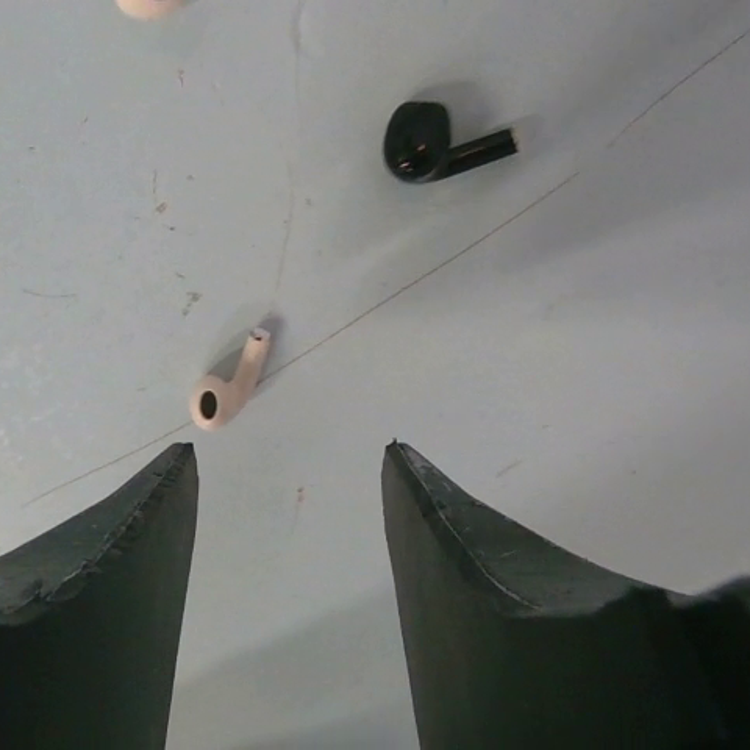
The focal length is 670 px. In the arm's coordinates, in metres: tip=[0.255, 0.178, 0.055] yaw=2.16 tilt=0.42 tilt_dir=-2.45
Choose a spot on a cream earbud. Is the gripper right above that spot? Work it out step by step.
Cream earbud: pixel (219, 397)
Going straight down, the gripper lands at: (297, 367)
Offset right in the image ≈ -0.022 m
Offset up in the image ≈ -0.009 m
Image right, in the arm's axes = (cos(yaw), sin(yaw)) = (cos(2.16), sin(2.16)) = (-0.556, 0.831)
Image up, in the arm's axes = (-sin(yaw), cos(yaw)) = (-0.831, -0.556)
Move = offset right · image right + offset up · image up = -0.022 · (-0.556, 0.831) + (-0.009) · (-0.831, -0.556) = (0.020, -0.013) m
Target = tip + move = (0.255, 0.178) + (0.020, -0.013) = (0.275, 0.165) m
Distance to move = √(0.020² + (-0.013)²) = 0.024 m
Lined up (within 0.02 m)? 0.024 ≥ 0.02, so no
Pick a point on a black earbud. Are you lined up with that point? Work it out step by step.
Black earbud: pixel (421, 157)
Going straight down, the gripper lands at: (297, 367)
Offset right in the image ≈ 0.028 m
Offset up in the image ≈ 0.058 m
Image right, in the arm's axes = (cos(yaw), sin(yaw)) = (cos(2.16), sin(2.16)) = (-0.556, 0.831)
Image up, in the arm's axes = (-sin(yaw), cos(yaw)) = (-0.831, -0.556)
Move = offset right · image right + offset up · image up = 0.028 · (-0.556, 0.831) + 0.058 · (-0.831, -0.556) = (-0.064, -0.009) m
Target = tip + move = (0.255, 0.178) + (-0.064, -0.009) = (0.191, 0.169) m
Distance to move = √((-0.064)² + (-0.009)²) = 0.065 m
Lined up (within 0.02 m)? 0.065 ≥ 0.02, so no
